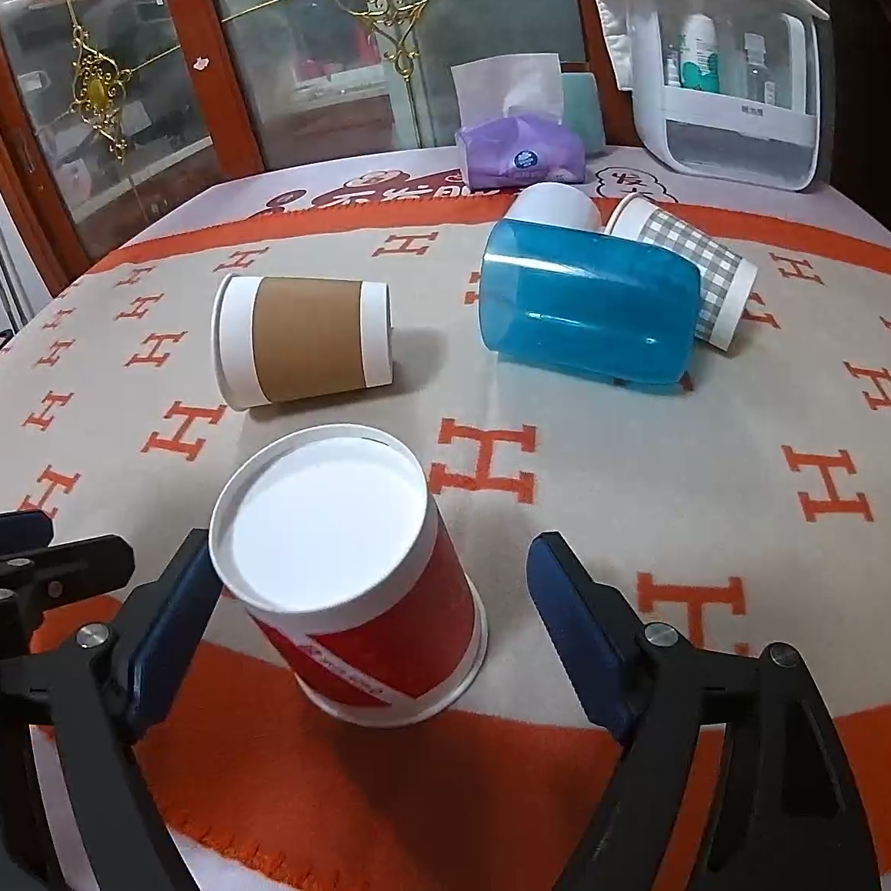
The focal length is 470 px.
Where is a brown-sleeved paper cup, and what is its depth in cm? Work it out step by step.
Position in the image: (300, 342)
Edges: (211, 343), (390, 337)
Apparent size = sqrt((390 - 211)^2 + (343 - 337)^2) = 179 px
True size: about 8.8 cm
Distance = focal length * true size / apparent size = 470 * 8.8 / 179 = 23.1 cm
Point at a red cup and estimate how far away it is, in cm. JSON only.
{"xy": [355, 583], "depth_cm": 9.1}
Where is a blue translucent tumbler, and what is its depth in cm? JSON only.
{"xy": [585, 315], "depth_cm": 20.0}
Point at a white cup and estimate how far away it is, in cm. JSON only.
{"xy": [554, 206], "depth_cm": 27.2}
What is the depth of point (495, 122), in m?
0.45
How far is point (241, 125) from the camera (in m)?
0.75
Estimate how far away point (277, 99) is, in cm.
72.4
